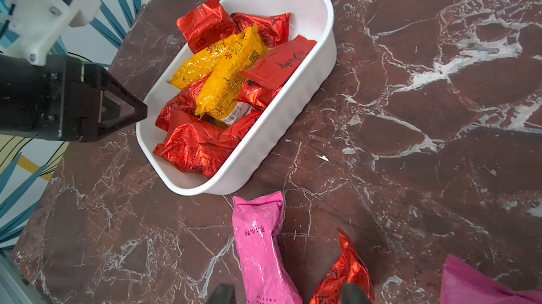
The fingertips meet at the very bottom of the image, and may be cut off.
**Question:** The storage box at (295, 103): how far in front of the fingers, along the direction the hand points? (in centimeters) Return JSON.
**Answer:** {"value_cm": 22}

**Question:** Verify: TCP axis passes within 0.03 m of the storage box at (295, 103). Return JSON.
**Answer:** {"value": true}

